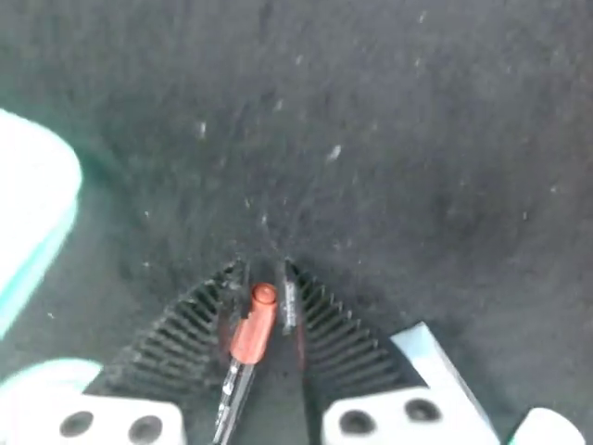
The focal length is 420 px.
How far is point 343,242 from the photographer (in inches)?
5.38

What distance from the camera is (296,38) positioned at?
10.9cm

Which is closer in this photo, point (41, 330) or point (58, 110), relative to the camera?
point (58, 110)

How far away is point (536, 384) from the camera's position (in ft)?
0.536

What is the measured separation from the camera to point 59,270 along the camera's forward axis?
14.6 centimetres

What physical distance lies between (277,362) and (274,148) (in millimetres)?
85

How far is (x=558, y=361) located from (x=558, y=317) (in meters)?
0.022

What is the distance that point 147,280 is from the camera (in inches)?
5.75

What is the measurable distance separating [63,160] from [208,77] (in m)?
0.050

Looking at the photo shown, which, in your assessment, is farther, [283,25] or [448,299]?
[448,299]

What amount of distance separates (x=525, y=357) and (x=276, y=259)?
0.331 ft

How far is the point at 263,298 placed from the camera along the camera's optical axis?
0.127m

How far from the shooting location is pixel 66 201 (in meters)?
0.130

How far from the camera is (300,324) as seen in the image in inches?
4.11

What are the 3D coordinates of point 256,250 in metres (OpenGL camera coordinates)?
(-0.012, -0.011, -0.139)

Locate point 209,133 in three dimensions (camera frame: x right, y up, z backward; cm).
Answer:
(-2.3, 2.4, -12.1)
